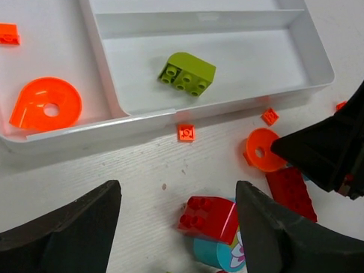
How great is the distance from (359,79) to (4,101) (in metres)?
0.44

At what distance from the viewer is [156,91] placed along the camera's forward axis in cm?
29.5

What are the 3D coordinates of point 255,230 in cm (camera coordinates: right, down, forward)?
(2.8, 3.5, 10.7)

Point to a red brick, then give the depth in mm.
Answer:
(209, 217), 225 mm

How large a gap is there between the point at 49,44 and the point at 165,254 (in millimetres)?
215

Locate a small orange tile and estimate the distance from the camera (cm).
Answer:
(5, 33), 25.0 cm

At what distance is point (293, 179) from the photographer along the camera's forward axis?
0.980ft

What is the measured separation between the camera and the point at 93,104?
270 millimetres

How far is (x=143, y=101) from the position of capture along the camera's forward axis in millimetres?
287

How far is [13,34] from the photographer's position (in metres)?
0.25

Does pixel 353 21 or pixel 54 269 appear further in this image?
pixel 353 21

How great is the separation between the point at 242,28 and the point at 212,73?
0.11 m

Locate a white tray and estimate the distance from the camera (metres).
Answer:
(304, 42), 0.375 metres

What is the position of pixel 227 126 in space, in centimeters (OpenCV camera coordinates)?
(5.0, -1.1, 31.5)

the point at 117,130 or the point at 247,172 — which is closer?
the point at 117,130

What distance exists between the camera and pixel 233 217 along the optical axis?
0.22 meters

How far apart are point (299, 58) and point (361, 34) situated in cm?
15.3

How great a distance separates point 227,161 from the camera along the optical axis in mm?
303

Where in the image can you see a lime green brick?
(186, 73)

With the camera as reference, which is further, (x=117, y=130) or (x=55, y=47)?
(x=55, y=47)

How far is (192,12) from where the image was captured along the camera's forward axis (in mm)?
303
